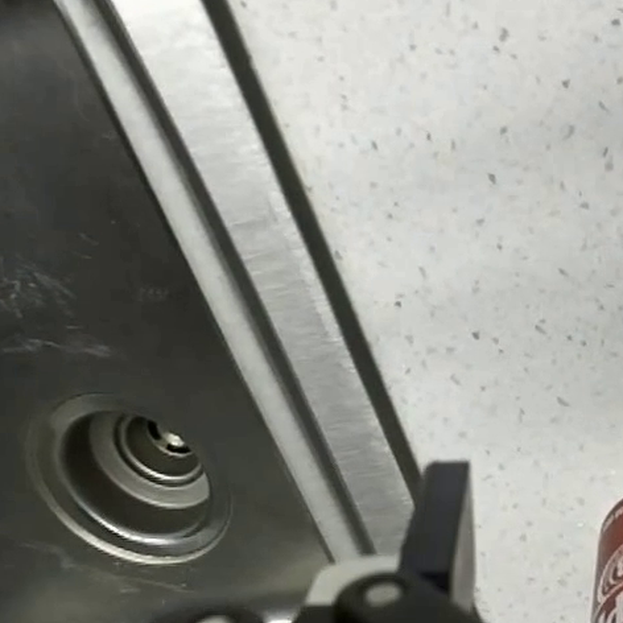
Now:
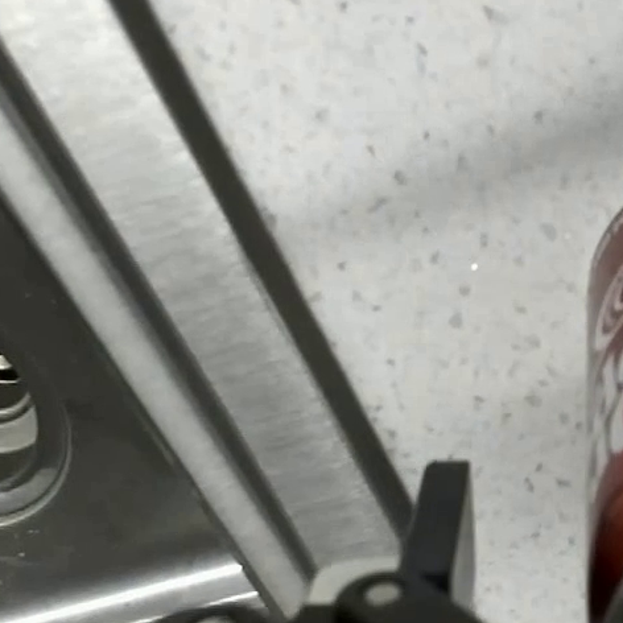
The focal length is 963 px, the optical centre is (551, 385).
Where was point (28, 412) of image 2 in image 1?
[200, 478]
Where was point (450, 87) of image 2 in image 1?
[534, 429]
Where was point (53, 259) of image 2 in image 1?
[299, 480]
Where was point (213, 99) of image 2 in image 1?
[404, 419]
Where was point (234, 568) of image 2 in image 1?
hidden
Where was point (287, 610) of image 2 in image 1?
out of view
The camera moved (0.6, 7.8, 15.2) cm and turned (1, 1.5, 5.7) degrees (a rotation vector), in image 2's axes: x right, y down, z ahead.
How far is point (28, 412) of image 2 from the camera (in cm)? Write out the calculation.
Same point in image 1: (200, 478)
Lens distortion: small
Without the rotation = (200, 478) rotated by (-1, -1.5, -5.7) degrees = (182, 532)
Disparity in x = 182 - 28 = 154 px
Pixels from centre = 182 - 551 = -369 px
Depth = (focal length * move right - pixels from centre * move ahead) / disparity = (963 * 0.6 - (-369) * 15.2) / 154 = (577.8 - (-5608.8)) / 154 = 6186.6 / 154 = 40.2 cm
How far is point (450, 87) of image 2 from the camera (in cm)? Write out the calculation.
Same point in image 1: (534, 429)
Lens distortion: small
Without the rotation = (534, 429) rotated by (-1, -1.5, -5.7) degrees = (514, 449)
Disparity in y = 449 - 87 = 362 px
Pixels from centre = 449 - 385 = 64 px
Depth = (focal length * move down - pixels from centre * move ahead) / disparity = (963 * 7.8 - 64 * 15.2) / 362 = (7511.4 - 972.8) / 362 = 6538.6 / 362 = 18.1 cm
